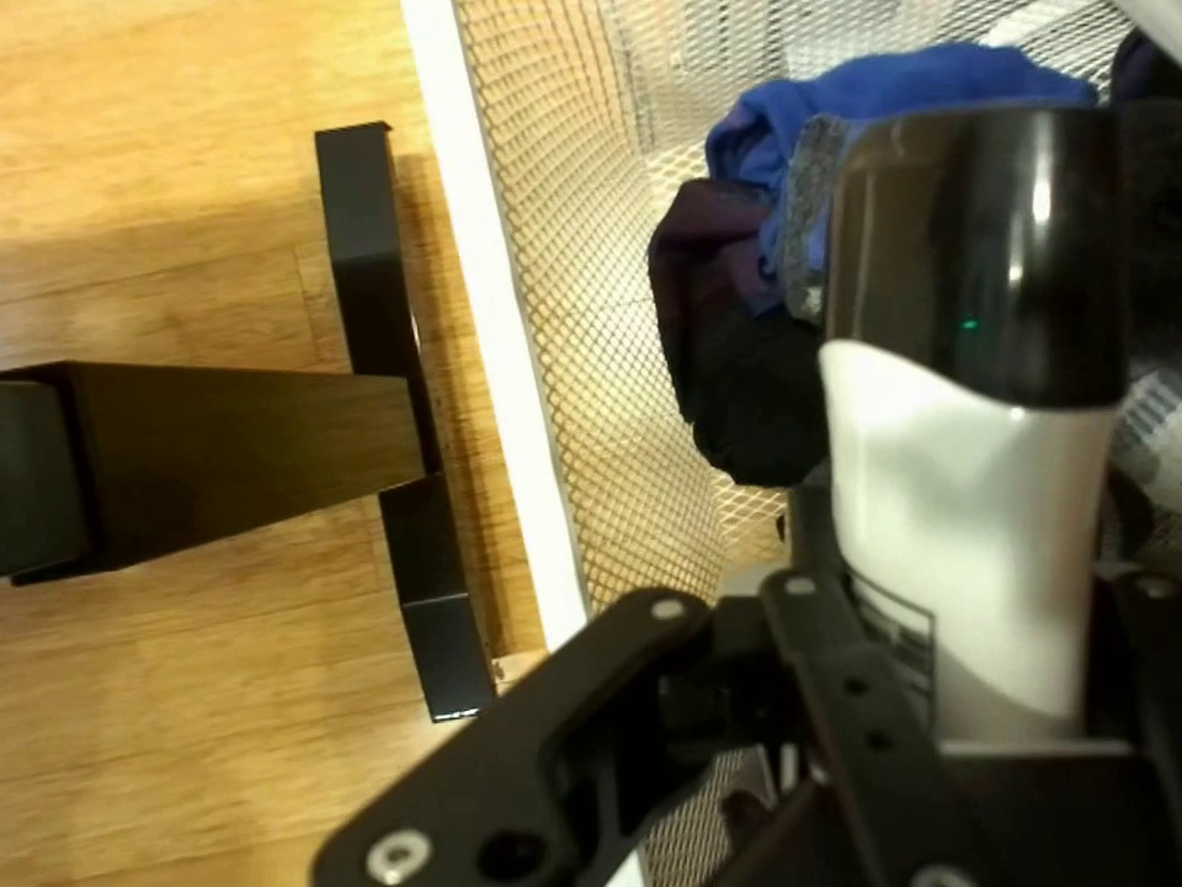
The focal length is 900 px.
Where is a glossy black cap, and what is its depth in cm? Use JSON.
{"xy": [975, 275], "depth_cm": 11.4}
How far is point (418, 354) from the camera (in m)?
0.992
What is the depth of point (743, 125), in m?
0.301
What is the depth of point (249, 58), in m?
1.064
